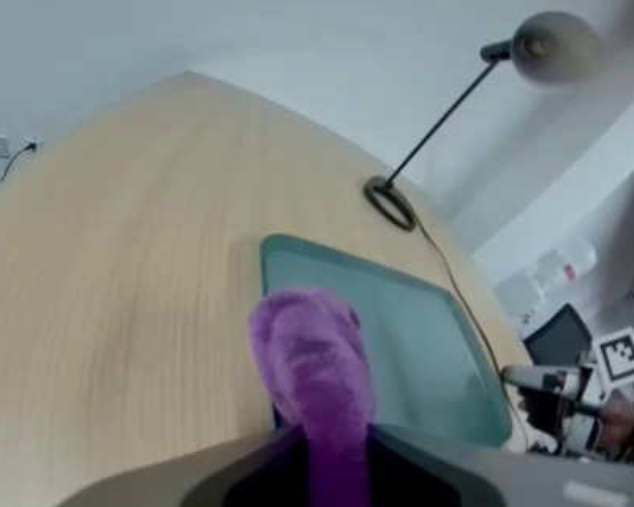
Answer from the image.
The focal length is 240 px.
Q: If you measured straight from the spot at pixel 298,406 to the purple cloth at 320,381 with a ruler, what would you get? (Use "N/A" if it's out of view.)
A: 0.015 m
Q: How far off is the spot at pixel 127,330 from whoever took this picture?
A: 0.112 m
